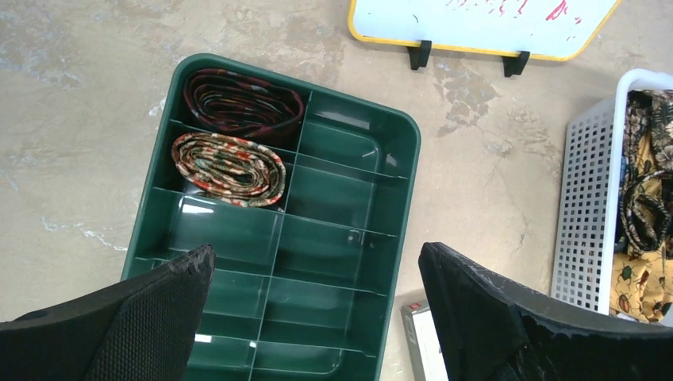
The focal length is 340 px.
Operator: The fabric at x=230, y=166 sits toward which compass direction, east or west, if this photo was taken with the camera level and looking north? Format: JSON
Robot: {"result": "west"}
Operator: If someone blew on the white basket at x=590, y=180 from the side facing the middle of the photo, which way would it drift in the image, left or right? Format: JSON
Robot: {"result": "right"}
